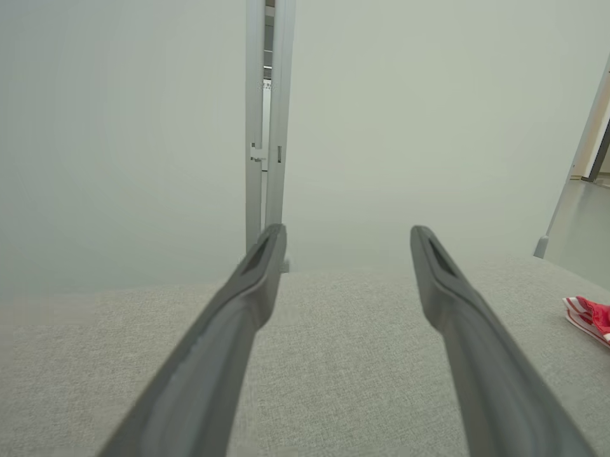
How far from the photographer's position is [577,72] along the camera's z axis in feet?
2.508

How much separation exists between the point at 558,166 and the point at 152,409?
1.190 m

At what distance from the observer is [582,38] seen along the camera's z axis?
0.725 meters

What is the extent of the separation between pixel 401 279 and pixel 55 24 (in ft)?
2.215

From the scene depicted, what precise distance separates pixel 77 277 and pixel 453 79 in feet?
3.057

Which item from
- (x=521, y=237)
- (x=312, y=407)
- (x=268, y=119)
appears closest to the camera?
(x=312, y=407)

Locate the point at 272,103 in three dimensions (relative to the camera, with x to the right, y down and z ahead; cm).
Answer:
(-6.4, -25.1, 62.2)

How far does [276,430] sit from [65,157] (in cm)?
60.1

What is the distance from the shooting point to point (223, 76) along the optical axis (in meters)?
0.587

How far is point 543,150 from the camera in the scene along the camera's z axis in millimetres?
840

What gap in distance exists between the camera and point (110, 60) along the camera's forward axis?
539 millimetres

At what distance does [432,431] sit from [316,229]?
54.9 cm

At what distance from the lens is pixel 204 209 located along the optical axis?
0.681 meters

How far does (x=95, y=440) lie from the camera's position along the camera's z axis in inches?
8.81

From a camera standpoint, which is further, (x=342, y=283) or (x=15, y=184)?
(x=15, y=184)

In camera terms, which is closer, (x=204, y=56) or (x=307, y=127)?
(x=204, y=56)

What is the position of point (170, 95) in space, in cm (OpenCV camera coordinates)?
(-24.4, -24.4, 58.0)

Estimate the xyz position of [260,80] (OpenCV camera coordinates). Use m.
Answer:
(-0.086, -0.290, 0.604)

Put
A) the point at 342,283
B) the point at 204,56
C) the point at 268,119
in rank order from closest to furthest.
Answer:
the point at 342,283, the point at 204,56, the point at 268,119

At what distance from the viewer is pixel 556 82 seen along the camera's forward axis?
75.9 centimetres

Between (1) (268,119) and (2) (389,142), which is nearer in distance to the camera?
(1) (268,119)

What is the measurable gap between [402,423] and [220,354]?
237 millimetres

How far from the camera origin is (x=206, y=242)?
710 mm
